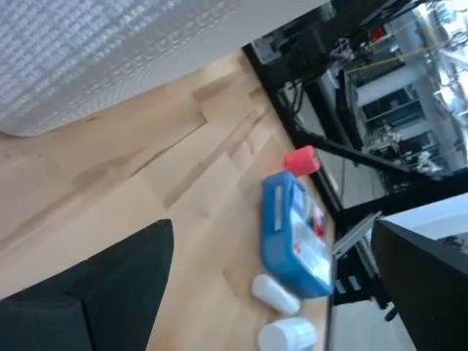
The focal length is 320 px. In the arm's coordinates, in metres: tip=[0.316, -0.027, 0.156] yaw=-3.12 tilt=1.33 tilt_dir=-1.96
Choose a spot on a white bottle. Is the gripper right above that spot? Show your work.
White bottle: pixel (269, 292)
Going straight down, the gripper lands at: (15, 319)
Error right in the image ≈ 0.241 m
Error up in the image ≈ 0.096 m
Image right, in the arm's axes = (cos(yaw), sin(yaw)) = (cos(-3.12), sin(-3.12)) = (-1.000, -0.022)
Image up, in the arm's axes = (-sin(yaw), cos(yaw)) = (0.022, -1.000)
Move = error right × image right + error up × image up = 0.241 × (-1.000, -0.022) + 0.096 × (0.022, -1.000) = (-0.239, -0.101) m
New position = tip + move = (0.316, -0.027) + (-0.239, -0.101) = (0.077, -0.128) m
Distance to move = √((-0.239)² + (-0.101)²) = 0.259 m
Lined up (within 0.02 m)? 0.259 ≥ 0.02, so no
